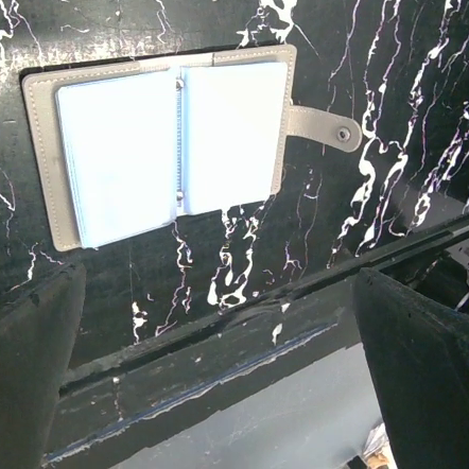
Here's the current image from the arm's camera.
Looking down the gripper's axis, the fingertips are behind the card holder located at (306, 123) by 17 cm.
To bring the tool in line with the card holder located at (306, 123), nudge it right.
